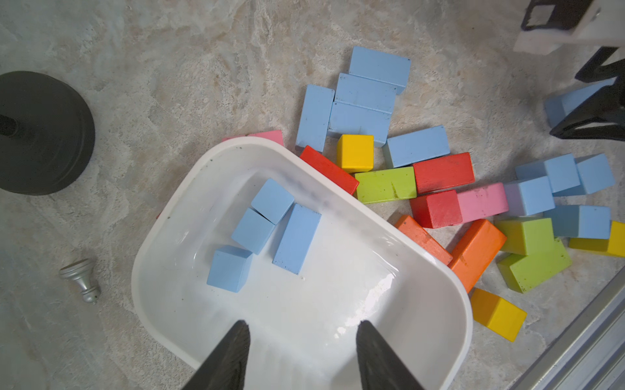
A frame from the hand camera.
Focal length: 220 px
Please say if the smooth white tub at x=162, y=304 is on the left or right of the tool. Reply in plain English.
To bring the tool in line with the smooth white tub at x=162, y=304, nudge it left.
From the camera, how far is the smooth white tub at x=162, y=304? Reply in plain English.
The distance between the lens and the smooth white tub at x=162, y=304 is 172 millimetres.
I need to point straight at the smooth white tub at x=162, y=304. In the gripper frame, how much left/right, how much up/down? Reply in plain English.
Aligning the claw with the smooth white tub at x=162, y=304 in the tool frame takes 112 millimetres left and 55 millimetres down.
